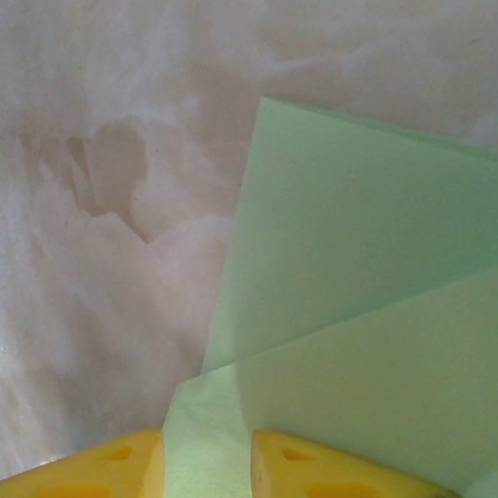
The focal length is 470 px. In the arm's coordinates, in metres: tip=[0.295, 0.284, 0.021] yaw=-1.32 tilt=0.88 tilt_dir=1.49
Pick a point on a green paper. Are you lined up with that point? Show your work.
Green paper: at (361, 215)
Going straight down, the gripper lands at: (236, 441)
Gap right in the image: about 0.025 m
Gap up in the image: about 0.047 m
Image right, in the arm's axes = (cos(yaw), sin(yaw)) = (cos(-1.32), sin(-1.32)) = (0.248, -0.969)
Image up, in the arm's axes = (-sin(yaw), cos(yaw)) = (0.969, 0.248)
Move = gap right * image right + gap up * image up = 0.025 * (0.248, -0.969) + 0.047 * (0.969, 0.248) = (0.052, -0.013) m
New position = tip + move = (0.295, 0.284) + (0.052, -0.013) = (0.347, 0.271) m
Length of the move = sqrt(0.052^2 + (-0.013)^2) = 0.054 m
Lined up (within 0.02 m)? 0.054 >= 0.02, so no
